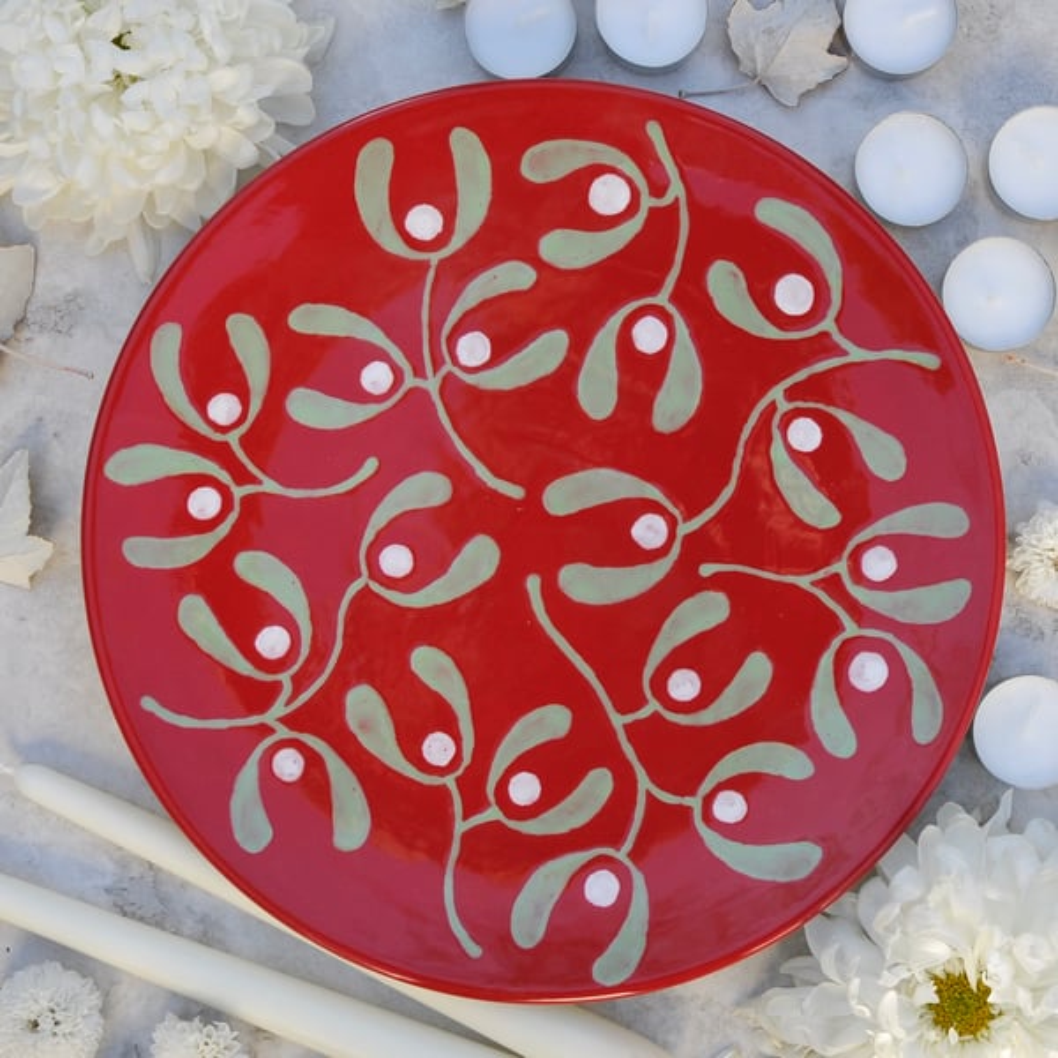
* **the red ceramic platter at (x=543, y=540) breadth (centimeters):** 31.1
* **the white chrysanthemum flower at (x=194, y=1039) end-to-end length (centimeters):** 3.1
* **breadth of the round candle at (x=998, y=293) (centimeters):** 3.8
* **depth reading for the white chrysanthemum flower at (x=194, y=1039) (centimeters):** 77.8
